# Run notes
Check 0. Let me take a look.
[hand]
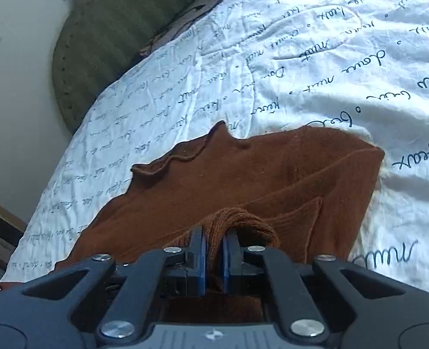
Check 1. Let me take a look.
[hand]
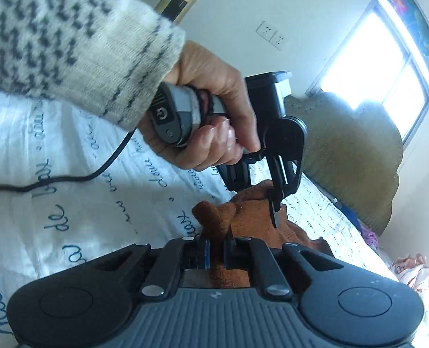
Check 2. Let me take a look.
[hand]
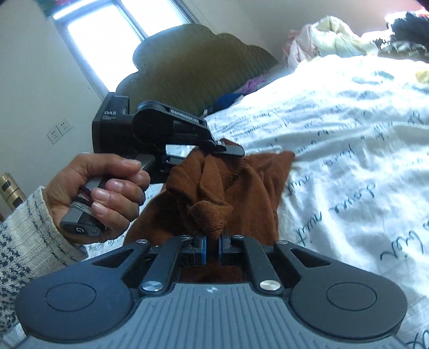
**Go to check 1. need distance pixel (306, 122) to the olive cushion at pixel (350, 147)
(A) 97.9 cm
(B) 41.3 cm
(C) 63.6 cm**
B

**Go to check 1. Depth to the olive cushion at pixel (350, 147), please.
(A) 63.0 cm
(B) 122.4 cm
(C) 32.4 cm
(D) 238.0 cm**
B

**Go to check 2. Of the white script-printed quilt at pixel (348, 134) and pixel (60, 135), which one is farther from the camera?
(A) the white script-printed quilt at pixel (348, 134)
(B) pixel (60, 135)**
B

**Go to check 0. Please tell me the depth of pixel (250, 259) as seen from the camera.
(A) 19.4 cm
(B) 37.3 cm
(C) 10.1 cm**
C

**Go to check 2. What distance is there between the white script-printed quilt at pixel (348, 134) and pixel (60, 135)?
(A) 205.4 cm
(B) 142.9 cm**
B

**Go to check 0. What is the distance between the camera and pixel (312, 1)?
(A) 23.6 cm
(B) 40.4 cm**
B

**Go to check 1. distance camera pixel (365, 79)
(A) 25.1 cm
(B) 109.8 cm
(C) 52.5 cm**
B

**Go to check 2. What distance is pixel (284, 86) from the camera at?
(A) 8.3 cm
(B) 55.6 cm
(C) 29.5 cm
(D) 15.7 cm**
B

